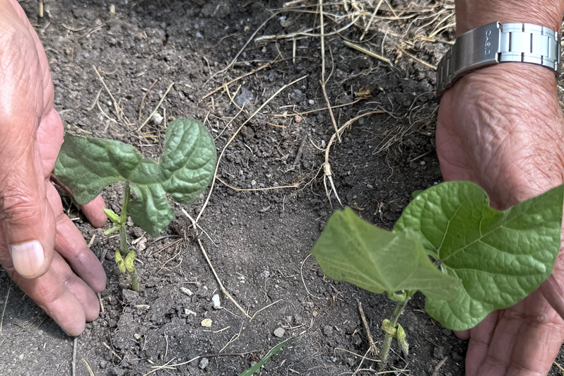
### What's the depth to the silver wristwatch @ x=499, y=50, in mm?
346

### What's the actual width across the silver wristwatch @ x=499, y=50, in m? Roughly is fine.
0.02

